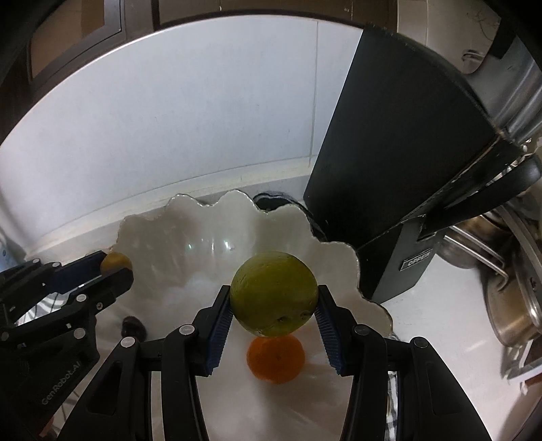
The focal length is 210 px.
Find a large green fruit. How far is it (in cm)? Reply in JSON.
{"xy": [273, 293], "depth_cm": 9.4}
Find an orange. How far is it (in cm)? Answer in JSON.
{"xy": [275, 360], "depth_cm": 13.1}
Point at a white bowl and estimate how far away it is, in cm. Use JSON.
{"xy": [183, 253], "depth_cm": 20.7}
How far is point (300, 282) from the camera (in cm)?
9.7
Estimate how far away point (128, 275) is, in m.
0.117
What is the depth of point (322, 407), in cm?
11.3
